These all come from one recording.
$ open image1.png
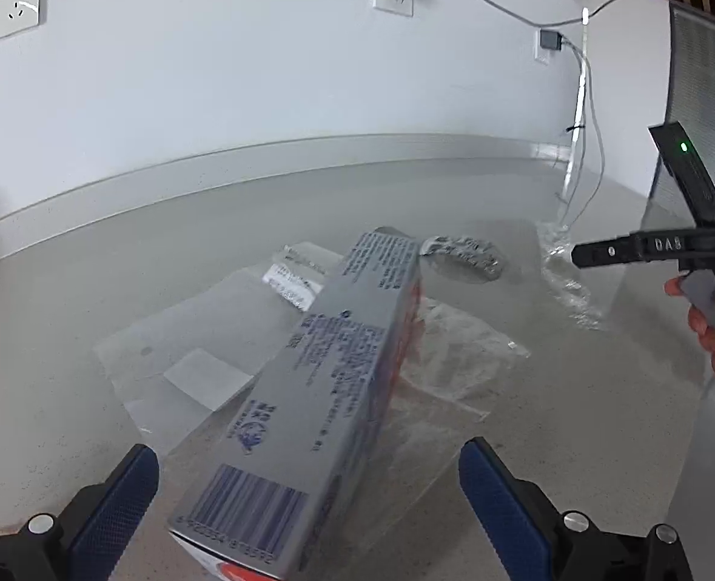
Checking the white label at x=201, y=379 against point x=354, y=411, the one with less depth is point x=354, y=411.
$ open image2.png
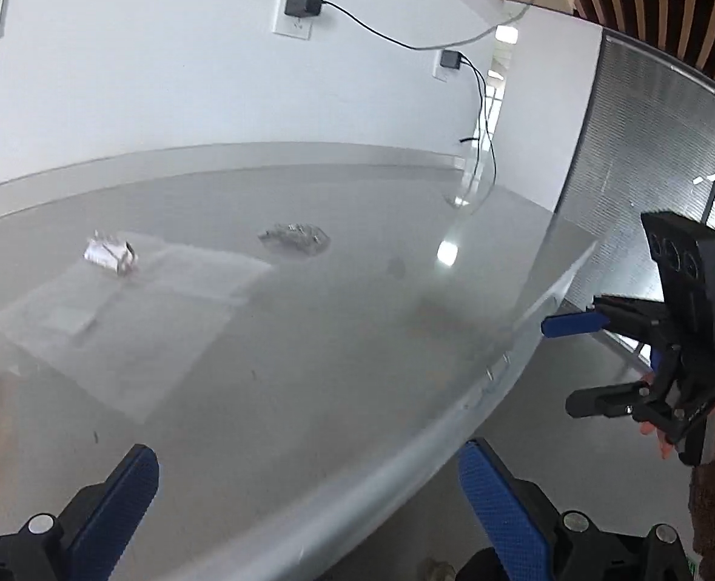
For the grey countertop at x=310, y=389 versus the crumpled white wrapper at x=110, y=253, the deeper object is the crumpled white wrapper.
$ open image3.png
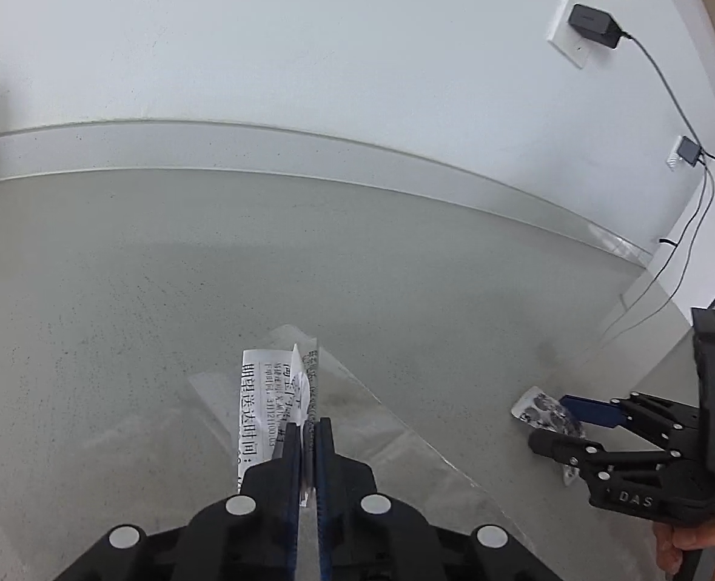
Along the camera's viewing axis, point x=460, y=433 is 211 mm out.
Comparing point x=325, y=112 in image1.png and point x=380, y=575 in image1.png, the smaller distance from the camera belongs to point x=380, y=575 in image1.png.
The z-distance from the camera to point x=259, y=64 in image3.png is 311 mm.
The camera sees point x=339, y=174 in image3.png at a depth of 421 mm.
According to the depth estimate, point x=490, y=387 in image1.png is 196 mm from the camera.
